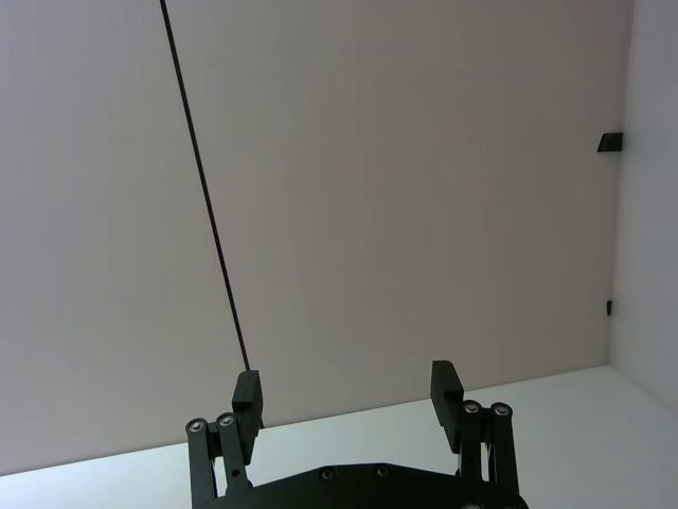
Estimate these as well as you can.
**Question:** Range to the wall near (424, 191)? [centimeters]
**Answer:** Around 42 cm.

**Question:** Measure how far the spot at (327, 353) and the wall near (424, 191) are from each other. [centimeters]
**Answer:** Looks like 20 cm.

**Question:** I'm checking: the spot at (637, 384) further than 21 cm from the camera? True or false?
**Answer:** True.

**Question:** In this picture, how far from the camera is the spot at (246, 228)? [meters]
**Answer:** Looks like 0.41 m.

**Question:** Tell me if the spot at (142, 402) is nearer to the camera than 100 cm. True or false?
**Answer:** True.

